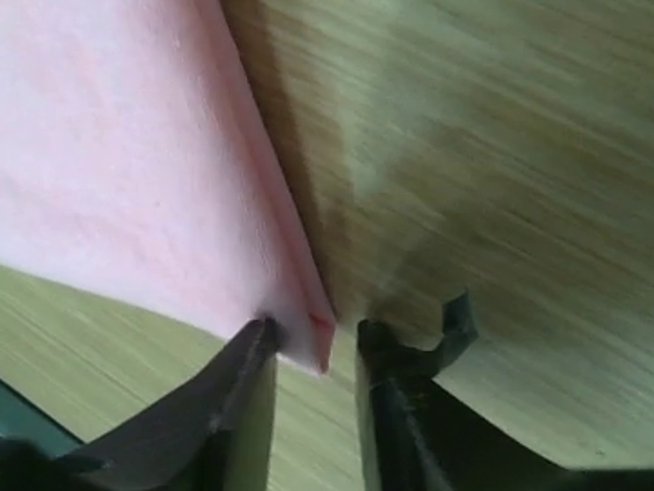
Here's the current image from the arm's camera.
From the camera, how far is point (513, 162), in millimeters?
about 98 mm
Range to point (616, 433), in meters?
about 0.124 m
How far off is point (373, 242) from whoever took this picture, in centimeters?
about 12.7 cm
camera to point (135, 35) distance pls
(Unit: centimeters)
about 10.9 cm
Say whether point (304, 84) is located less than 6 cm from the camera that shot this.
nope
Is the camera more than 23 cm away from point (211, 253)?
nope
